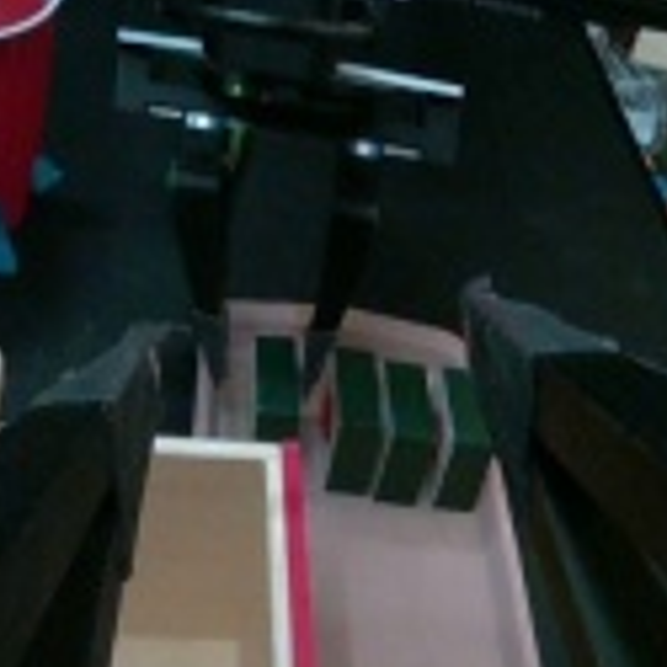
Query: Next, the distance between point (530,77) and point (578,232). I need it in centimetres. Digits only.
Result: 12.8
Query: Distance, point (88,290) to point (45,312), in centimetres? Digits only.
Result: 2.3
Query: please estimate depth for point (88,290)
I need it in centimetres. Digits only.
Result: 41.8
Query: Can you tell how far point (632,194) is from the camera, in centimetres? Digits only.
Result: 55.3
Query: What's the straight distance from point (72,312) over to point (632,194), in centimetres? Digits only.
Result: 36.0
